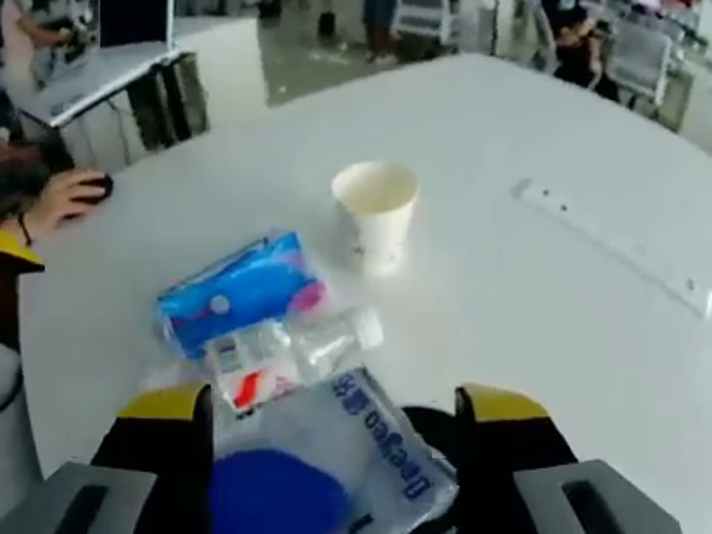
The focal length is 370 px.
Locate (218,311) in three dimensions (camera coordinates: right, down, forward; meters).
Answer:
(-0.110, 0.038, 0.281)

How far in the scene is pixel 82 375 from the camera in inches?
9.76

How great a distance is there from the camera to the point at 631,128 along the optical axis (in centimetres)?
58.7

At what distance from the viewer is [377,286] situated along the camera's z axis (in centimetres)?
32.5

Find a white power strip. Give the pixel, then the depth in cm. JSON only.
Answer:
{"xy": [621, 249], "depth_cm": 34.4}

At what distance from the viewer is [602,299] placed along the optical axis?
30.0cm

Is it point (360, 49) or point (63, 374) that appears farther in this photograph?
point (360, 49)

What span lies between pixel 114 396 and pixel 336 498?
19.7 cm

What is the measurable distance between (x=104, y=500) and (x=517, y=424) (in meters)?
0.09

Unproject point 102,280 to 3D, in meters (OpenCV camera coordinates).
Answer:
(-0.271, 0.022, 0.328)

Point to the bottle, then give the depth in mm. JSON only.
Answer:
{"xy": [287, 349], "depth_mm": 223}

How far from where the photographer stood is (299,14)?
3.74 m

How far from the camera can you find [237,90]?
1.79m

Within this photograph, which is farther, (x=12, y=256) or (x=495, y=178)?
(x=495, y=178)

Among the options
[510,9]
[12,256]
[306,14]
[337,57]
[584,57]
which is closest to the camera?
[12,256]

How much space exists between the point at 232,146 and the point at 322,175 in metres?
0.18

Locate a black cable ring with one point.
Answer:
[434, 522]

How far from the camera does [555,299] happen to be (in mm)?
305

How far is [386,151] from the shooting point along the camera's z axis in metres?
0.49

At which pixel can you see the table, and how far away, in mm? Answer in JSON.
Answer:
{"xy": [598, 375], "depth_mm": 247}

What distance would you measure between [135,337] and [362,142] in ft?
1.30

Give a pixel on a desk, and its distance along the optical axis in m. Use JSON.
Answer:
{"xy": [97, 82], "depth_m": 0.429}

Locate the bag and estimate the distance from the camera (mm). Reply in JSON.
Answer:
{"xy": [305, 488], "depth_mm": 178}
